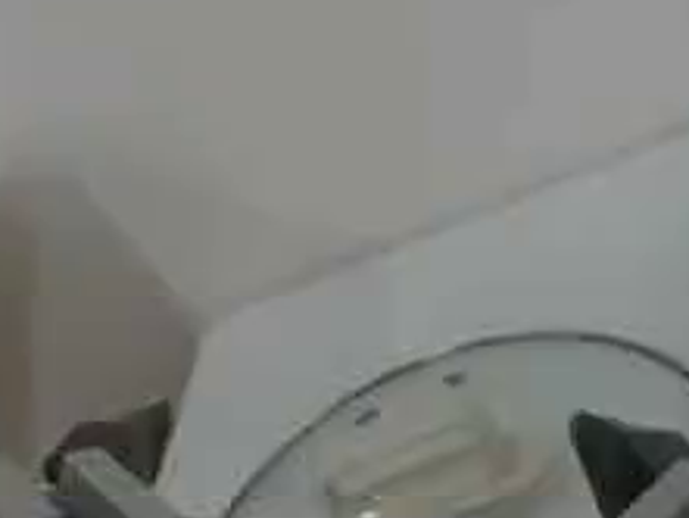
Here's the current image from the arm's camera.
The range from the camera to pixel x=444, y=285 is 70.1cm.
Pixel x=568, y=129 lies at roughly 73.1cm from the camera.
The distance between the lens and pixel x=45, y=148 is 77.9cm.
From the viewpoint of this photo, pixel x=416, y=154 is 75.2cm away.
